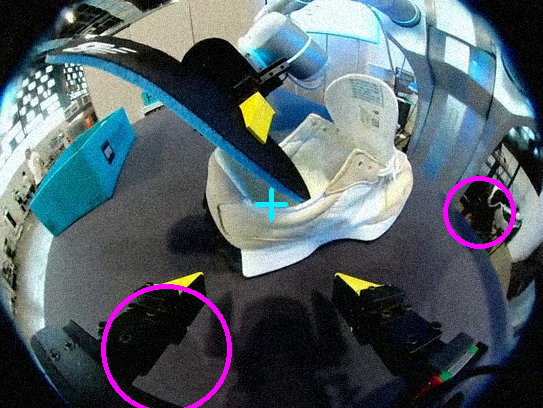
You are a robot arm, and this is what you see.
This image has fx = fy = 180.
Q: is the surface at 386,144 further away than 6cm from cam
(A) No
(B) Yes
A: B
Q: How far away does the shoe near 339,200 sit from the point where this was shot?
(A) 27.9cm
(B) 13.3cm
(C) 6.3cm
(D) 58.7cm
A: B
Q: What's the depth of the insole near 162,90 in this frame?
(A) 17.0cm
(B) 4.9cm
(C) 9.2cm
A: B
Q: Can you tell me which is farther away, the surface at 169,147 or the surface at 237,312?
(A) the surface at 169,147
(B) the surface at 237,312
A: A
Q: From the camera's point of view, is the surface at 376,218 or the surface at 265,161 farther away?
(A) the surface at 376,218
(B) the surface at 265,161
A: A
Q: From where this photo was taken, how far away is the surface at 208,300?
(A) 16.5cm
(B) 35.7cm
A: A
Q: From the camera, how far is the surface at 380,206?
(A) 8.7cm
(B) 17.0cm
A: B
